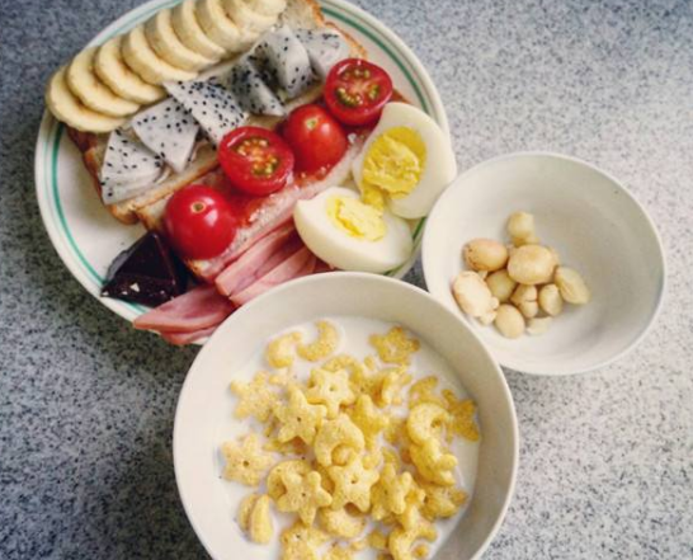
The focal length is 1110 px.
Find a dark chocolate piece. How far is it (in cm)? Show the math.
Location: (146, 273)
Edge pixels: (104, 283), (183, 266)
Span in pixels = √((183 − 104)² + (283 − 266)²) = 81 px
Actual span ≈ 3.8 cm
Distance from the camera = focal length × actual span ÷ span in pixels = 1110 × 3.8 ÷ 81 = 52.1 cm
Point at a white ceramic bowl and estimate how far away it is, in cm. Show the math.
Location: (578, 241)
Edge pixels: (458, 178), (649, 325)
Span in pixels = √((649 − 458)² + (325 − 178)²) = 241 px
Actual span ≈ 11.3 cm
Distance from the camera = focal length × actual span ÷ span in pixels = 1110 × 11.3 ÷ 241 = 52.0 cm
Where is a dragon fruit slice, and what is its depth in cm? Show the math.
Location: (208, 106)
Edge pixels: (168, 81), (237, 126)
Span in pixels = √((237 − 168)² + (126 − 81)²) = 82 px
Actual span ≈ 3.9 cm
Distance from the camera = focal length × actual span ÷ span in pixels = 1110 × 3.9 ÷ 82 = 52.8 cm
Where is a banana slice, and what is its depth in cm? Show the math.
Location: (75, 108)
Edge pixels: (48, 88), (109, 131)
Span in pixels = √((109 − 48)² + (131 − 88)²) = 75 px
Actual span ≈ 3.5 cm
Distance from the camera = focal length × actual span ÷ span in pixels = 1110 × 3.5 ÷ 75 = 51.8 cm
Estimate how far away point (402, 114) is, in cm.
52.3
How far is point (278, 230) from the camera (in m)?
0.537
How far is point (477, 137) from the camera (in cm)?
56.6
